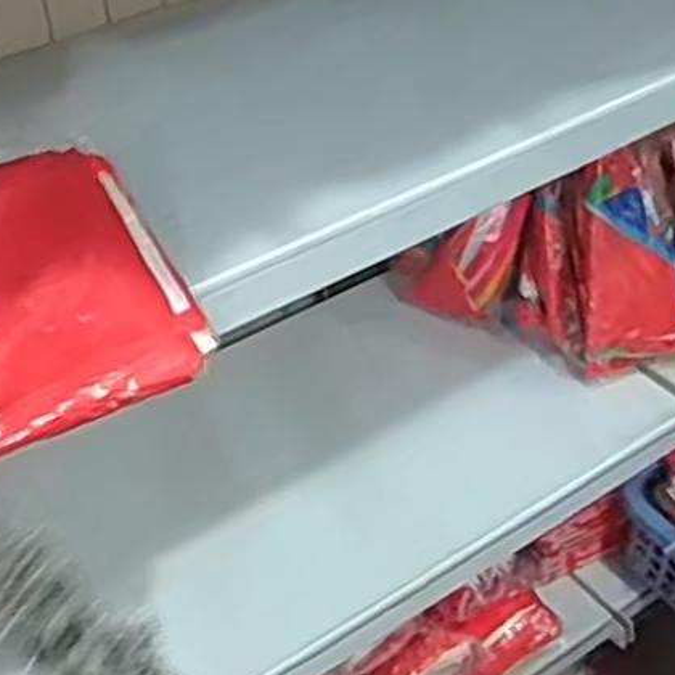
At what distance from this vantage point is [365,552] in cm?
88.2

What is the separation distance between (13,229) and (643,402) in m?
0.63

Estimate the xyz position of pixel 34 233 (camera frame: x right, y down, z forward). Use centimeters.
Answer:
(-15.2, -5.2, 49.9)

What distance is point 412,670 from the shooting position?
3.300 ft

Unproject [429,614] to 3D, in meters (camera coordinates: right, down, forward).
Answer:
(0.092, 0.279, 1.005)

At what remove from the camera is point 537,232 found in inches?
36.66

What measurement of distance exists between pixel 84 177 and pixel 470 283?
52.7 cm

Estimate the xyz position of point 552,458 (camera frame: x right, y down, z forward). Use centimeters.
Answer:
(19.5, 11.2, 93.0)

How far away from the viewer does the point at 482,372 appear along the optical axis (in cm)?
97.2

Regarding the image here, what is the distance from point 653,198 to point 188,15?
0.44 meters

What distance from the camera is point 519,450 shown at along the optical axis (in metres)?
0.93

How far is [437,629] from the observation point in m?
1.01

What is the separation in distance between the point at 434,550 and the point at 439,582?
28mm

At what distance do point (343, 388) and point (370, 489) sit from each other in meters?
0.10

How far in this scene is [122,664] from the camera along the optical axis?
1.367 ft

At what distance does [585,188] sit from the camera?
913 mm

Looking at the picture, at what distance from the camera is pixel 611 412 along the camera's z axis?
0.94 metres
